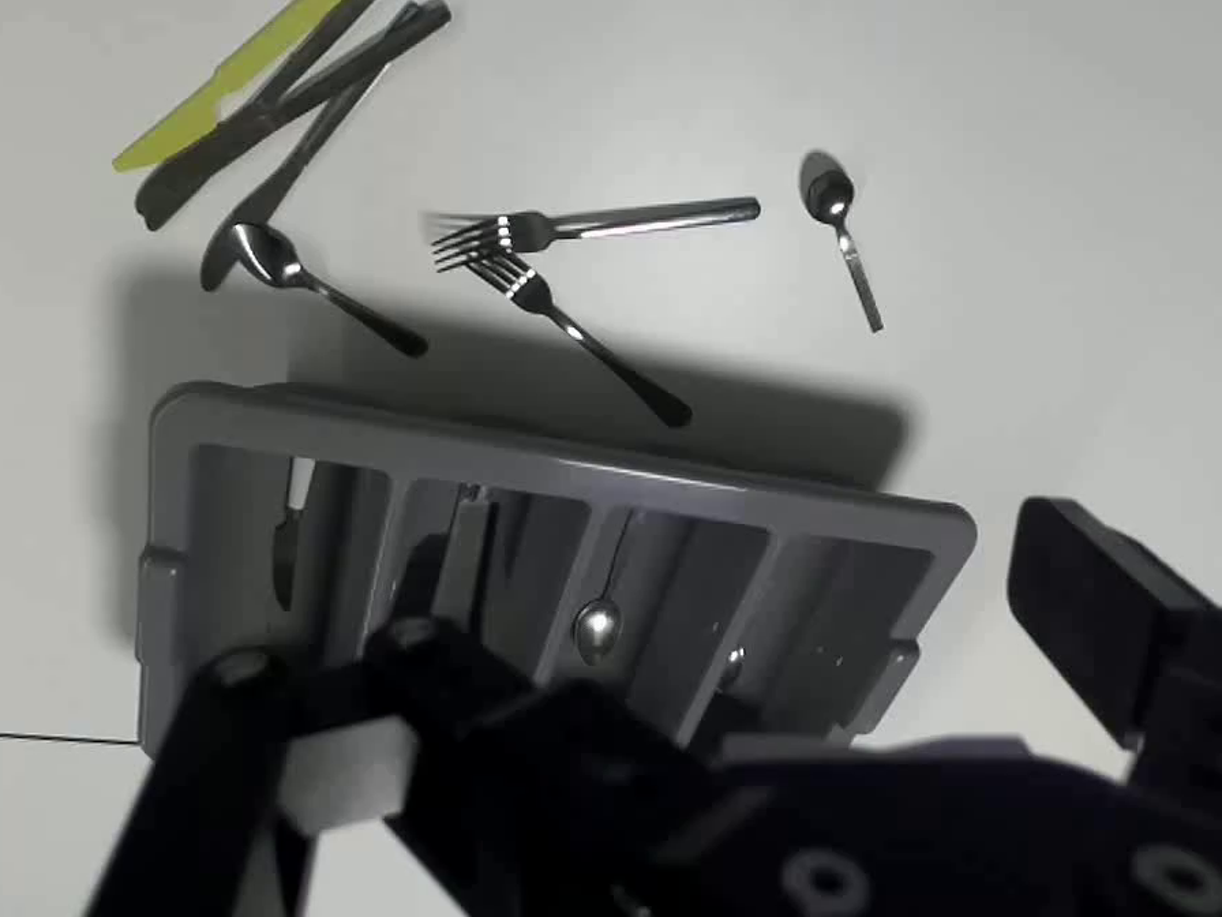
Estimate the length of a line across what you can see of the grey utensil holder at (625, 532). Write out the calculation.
True span ~ 52.9 cm
Opposite edges: (139, 569), (959, 569)
Apparent span = 959 - 139 = 820 px
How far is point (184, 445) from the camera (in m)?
0.519
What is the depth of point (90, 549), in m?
0.672
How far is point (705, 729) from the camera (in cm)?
81.4
